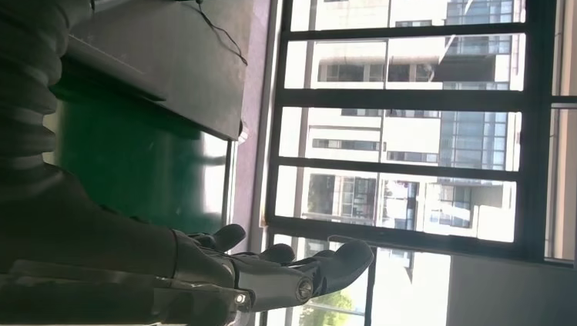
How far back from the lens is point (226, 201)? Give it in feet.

2.7 feet

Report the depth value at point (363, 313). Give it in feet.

8.4 feet

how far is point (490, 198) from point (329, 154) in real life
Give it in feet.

4.0 feet

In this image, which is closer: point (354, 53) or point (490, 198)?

point (490, 198)

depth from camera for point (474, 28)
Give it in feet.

8.3 feet

